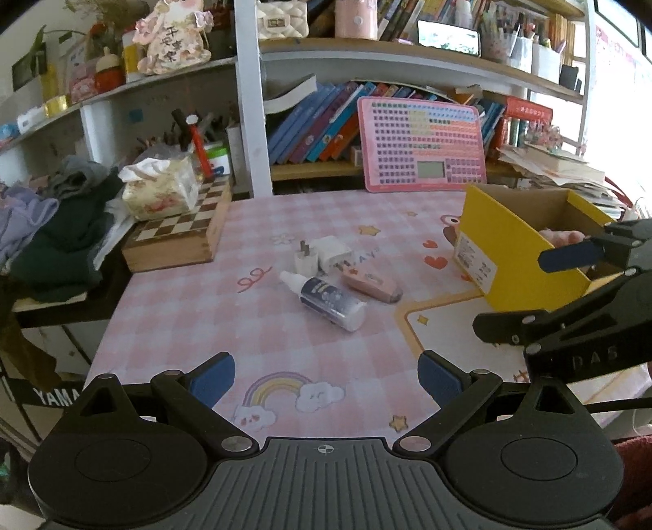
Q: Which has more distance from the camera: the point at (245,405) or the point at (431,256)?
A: That would be the point at (431,256).
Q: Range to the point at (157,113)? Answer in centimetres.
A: Its depth is about 69.4 cm.
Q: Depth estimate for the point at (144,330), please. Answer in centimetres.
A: Around 32.1 cm.
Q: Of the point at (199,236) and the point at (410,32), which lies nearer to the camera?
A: the point at (199,236)
